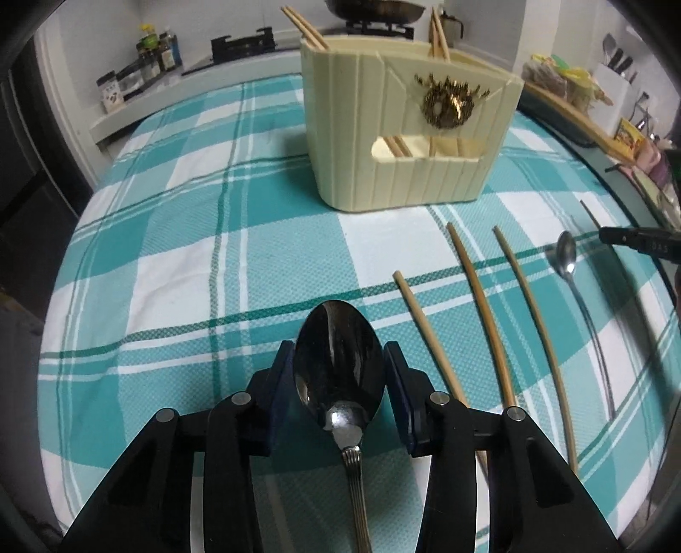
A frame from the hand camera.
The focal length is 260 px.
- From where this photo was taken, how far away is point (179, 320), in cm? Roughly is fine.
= 15
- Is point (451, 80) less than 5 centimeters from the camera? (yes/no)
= No
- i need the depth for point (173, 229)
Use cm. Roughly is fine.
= 20
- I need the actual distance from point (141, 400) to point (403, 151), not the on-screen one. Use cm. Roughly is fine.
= 24
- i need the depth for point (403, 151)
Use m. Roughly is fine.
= 0.16
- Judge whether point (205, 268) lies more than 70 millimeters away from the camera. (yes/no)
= Yes
